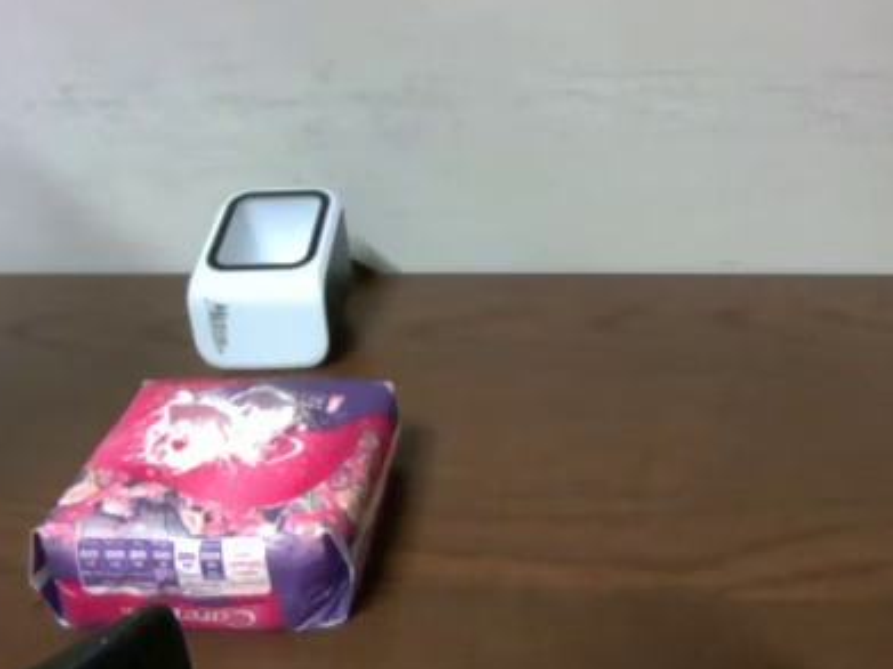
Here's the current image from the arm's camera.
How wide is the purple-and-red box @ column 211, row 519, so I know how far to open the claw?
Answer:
Approximately 12.2 cm
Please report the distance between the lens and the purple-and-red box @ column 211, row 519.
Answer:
Approximately 28.1 cm
